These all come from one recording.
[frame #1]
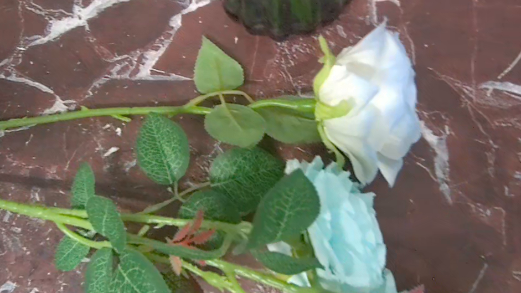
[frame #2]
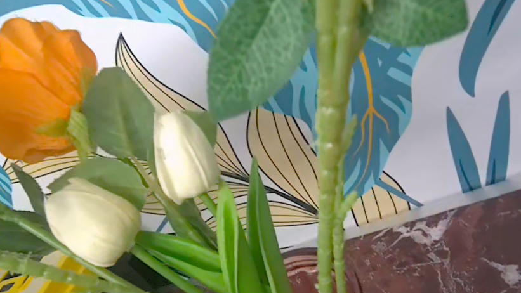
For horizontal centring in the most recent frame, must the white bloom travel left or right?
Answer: right
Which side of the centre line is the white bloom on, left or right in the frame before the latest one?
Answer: right
